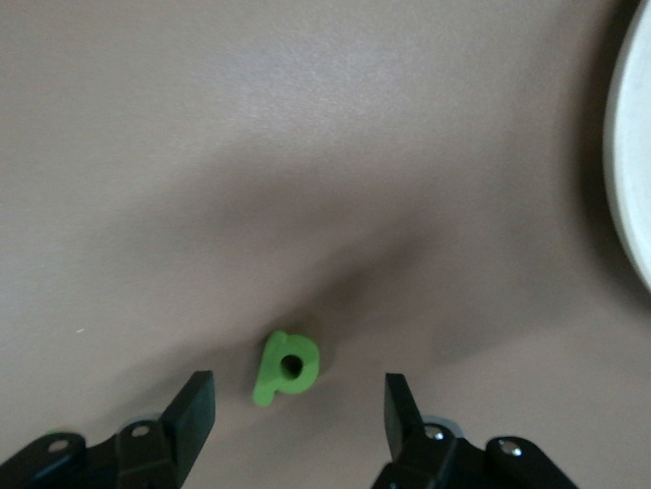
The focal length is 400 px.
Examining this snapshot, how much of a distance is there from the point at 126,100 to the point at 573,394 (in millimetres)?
228

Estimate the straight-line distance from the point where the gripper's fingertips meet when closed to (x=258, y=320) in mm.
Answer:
34

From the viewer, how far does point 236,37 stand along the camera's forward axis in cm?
14.5

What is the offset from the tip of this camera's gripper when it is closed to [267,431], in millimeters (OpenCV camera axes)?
(-17, 25, 16)

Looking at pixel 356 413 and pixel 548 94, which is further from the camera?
pixel 356 413

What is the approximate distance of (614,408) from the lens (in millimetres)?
180

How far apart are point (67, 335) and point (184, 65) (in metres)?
0.123

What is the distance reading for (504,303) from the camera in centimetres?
16.8

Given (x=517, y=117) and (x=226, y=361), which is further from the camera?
(x=226, y=361)

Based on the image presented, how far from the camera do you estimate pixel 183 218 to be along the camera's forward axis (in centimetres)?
15.9

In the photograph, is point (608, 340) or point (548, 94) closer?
point (548, 94)

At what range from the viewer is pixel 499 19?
0.476 feet

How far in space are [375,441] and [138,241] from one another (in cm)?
13.8

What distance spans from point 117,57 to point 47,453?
0.132 m

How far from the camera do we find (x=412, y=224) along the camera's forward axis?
16.1 centimetres

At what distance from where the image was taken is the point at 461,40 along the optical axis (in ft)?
0.481

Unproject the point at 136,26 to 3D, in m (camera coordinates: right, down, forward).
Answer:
(-0.071, -0.081, 0.144)

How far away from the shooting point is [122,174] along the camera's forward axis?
0.155 metres

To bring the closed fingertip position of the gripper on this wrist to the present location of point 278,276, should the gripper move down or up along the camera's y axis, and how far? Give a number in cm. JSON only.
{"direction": "up", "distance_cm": 4.7}

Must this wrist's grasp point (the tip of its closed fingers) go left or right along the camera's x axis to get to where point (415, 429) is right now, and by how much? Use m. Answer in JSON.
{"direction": "right", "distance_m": 0.036}

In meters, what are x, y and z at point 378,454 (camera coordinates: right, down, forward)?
(0.024, 0.098, 0.184)

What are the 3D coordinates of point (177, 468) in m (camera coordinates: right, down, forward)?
(-0.045, 0.066, 0.116)

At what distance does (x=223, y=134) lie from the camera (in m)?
0.152

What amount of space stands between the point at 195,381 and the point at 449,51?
15.4cm
